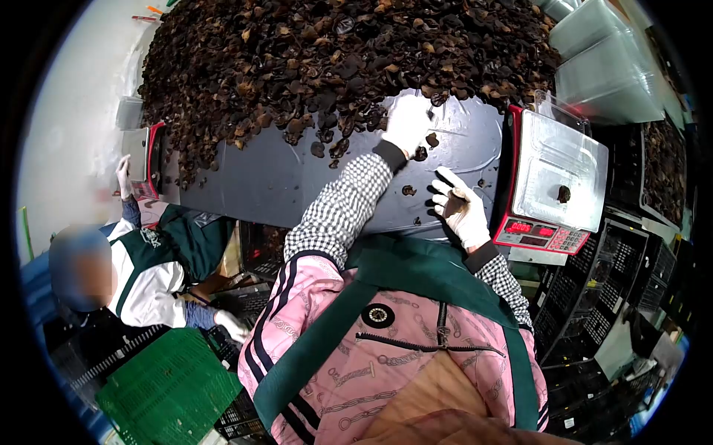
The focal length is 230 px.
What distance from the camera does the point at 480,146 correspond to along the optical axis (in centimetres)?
46.2

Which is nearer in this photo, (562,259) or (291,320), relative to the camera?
(291,320)

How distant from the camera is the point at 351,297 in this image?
23.6 cm

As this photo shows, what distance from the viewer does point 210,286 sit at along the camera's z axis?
3.642ft

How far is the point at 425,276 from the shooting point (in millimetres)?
266

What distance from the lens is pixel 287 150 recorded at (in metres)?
0.544

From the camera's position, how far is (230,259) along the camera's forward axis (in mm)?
929

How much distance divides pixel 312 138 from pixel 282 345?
476mm

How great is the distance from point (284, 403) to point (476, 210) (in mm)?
423

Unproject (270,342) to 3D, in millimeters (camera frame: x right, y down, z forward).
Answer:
(-84, 112, 170)

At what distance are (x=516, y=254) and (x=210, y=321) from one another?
39.56 inches

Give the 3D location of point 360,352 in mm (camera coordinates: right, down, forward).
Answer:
(-2, 111, 166)

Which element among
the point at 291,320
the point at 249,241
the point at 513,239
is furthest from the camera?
the point at 249,241

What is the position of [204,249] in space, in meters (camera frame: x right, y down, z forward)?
(-0.632, 0.124, 0.741)

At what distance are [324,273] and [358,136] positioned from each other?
0.350 m

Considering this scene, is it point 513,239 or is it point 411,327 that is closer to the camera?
point 411,327

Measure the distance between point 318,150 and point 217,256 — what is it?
673 millimetres

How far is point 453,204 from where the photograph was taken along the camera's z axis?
1.448ft

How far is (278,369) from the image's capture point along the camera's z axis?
15.4 centimetres

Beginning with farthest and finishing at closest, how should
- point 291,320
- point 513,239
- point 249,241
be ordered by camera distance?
1. point 249,241
2. point 513,239
3. point 291,320

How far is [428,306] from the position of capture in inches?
9.12

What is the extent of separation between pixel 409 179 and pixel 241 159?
0.465 m
